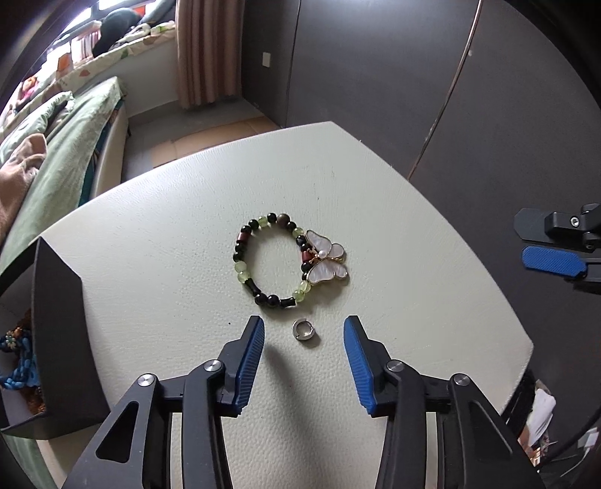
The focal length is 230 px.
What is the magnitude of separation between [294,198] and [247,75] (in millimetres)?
1557

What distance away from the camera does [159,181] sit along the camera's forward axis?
0.616 ft

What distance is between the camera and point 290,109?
0.943 metres

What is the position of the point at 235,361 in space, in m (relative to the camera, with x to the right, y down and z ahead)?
(-0.025, 0.037, 0.079)

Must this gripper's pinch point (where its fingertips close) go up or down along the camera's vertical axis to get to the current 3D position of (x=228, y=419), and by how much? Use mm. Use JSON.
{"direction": "down", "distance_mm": 52}

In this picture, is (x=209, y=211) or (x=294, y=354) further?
(x=209, y=211)

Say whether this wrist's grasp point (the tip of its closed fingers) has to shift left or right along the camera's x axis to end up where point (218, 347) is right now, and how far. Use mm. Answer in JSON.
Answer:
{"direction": "left", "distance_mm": 49}

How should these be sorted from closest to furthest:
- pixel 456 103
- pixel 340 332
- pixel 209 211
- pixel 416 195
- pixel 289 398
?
pixel 289 398 → pixel 340 332 → pixel 209 211 → pixel 416 195 → pixel 456 103

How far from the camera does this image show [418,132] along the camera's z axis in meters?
0.488

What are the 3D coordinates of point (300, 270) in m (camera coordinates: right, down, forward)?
(-0.001, 0.006, 0.156)

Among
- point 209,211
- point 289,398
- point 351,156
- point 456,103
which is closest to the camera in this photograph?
point 289,398

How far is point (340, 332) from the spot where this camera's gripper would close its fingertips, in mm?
25

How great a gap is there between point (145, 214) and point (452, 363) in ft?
0.886

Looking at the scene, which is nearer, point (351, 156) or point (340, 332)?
point (340, 332)

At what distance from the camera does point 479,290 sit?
158 millimetres

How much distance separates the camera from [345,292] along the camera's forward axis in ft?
0.494

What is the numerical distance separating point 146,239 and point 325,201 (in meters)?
0.153

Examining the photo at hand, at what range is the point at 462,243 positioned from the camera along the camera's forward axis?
183 mm

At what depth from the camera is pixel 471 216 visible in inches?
17.98

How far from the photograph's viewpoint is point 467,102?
1.069ft

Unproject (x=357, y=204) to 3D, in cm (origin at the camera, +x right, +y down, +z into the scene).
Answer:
(4.8, -4.9, 19.3)

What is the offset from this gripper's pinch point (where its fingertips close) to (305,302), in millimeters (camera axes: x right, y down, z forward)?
(2, -9, 14)

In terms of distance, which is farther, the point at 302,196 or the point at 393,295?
the point at 302,196

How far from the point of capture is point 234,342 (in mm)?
91

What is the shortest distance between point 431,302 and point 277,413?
12.9 cm

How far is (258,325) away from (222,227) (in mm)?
91

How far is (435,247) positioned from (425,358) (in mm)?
96
